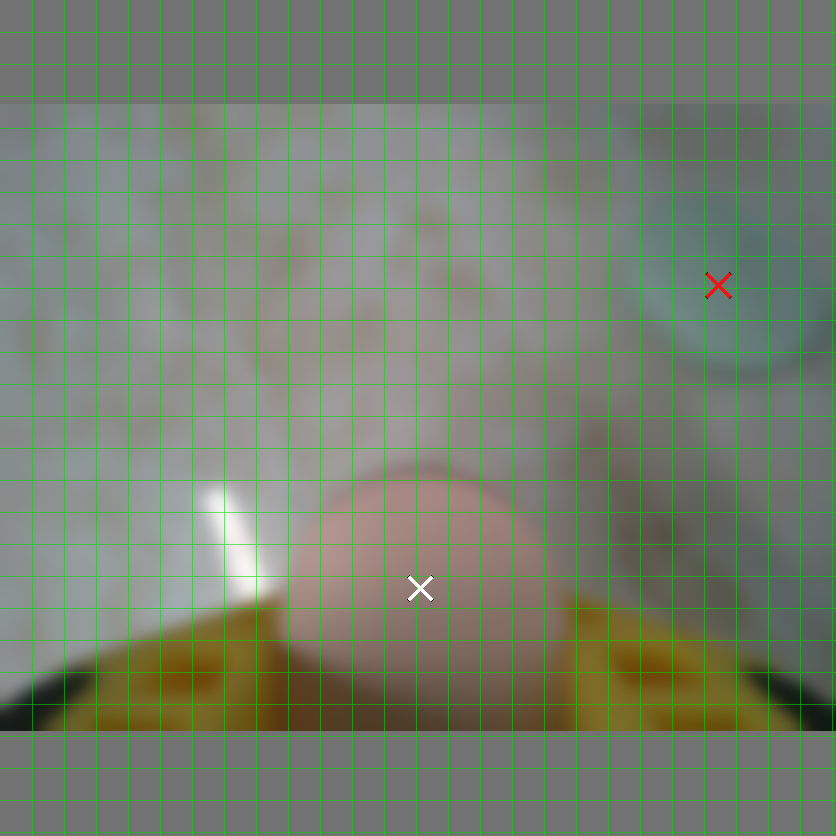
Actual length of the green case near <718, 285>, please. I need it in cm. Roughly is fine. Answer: 6 cm
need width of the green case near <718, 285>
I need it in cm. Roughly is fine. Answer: 4 cm
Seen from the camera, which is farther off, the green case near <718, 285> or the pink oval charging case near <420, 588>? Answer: The green case
